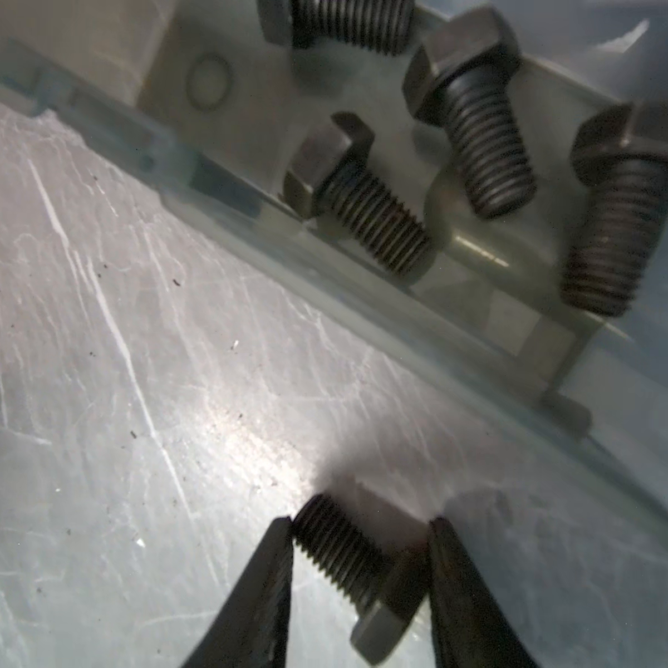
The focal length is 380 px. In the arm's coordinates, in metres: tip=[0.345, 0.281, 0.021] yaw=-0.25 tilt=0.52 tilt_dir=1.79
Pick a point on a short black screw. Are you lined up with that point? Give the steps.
Short black screw: at (347, 554)
Where the gripper would land: (359, 532)
Gap right in the image: about -0.002 m
Gap up in the image: about -0.004 m
Image right, in the arm's axes = (cos(yaw), sin(yaw)) = (cos(-0.25), sin(-0.25)) = (0.969, -0.247)
Image up, in the arm's axes = (-sin(yaw), cos(yaw)) = (0.247, 0.969)
Move = gap right * image right + gap up * image up = -0.002 * (0.969, -0.247) + (-0.004) * (0.247, 0.969) = (-0.003, -0.003) m
New position = tip + move = (0.345, 0.281) + (-0.003, -0.003) = (0.342, 0.278) m
Distance to move = sqrt((-0.003)^2 + (-0.003)^2) = 0.004 m
Lined up (within 0.02 m)? 0.004 < 0.02, so yes
